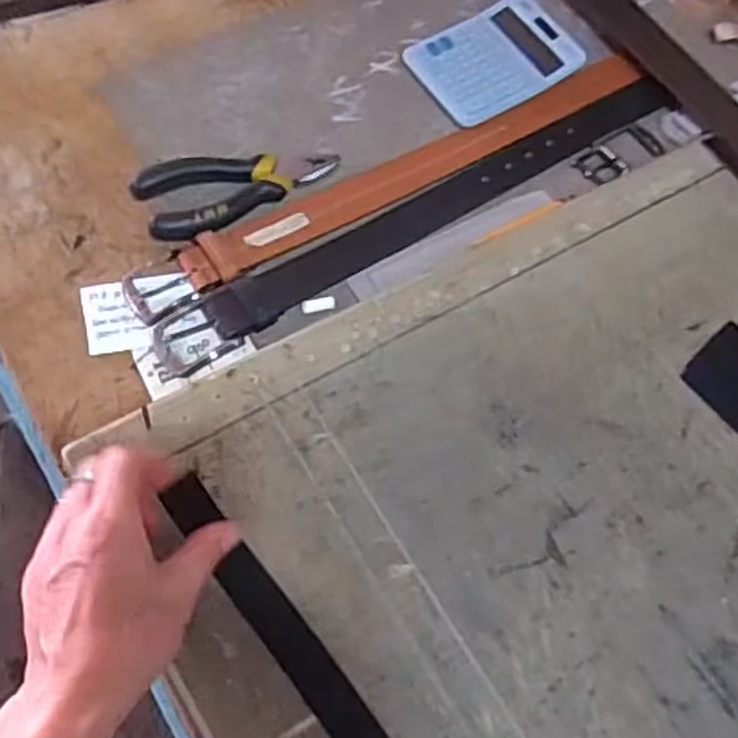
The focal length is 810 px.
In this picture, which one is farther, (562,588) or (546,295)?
(546,295)

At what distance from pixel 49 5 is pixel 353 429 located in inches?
19.40

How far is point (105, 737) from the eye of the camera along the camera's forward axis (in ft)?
1.181

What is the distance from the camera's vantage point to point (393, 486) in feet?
1.659

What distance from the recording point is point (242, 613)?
1.507 feet

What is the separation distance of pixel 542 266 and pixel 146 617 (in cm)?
37.1

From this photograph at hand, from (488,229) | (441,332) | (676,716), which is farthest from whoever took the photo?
(488,229)

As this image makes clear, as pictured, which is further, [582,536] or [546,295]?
[546,295]

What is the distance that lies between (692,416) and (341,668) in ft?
0.966

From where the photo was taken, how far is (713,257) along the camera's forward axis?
63.4 cm

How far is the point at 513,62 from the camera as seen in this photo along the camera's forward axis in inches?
27.45

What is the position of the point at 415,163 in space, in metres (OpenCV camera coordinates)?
(0.037, -0.165, 0.649)

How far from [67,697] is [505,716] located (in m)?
0.239

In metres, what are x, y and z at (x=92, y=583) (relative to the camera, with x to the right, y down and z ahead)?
(-0.133, 0.103, 0.381)

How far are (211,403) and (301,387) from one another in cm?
6.0

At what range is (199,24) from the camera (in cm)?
68.6

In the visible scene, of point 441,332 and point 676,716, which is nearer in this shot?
point 676,716

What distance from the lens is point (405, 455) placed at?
0.515m

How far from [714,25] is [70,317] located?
0.649 meters

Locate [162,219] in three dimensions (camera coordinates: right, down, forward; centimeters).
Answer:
(-15.0, -10.9, 57.3)

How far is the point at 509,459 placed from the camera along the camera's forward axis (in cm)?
52.9

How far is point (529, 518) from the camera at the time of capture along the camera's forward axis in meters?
0.513

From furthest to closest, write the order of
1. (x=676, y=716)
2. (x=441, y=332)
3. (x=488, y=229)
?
(x=488, y=229)
(x=441, y=332)
(x=676, y=716)
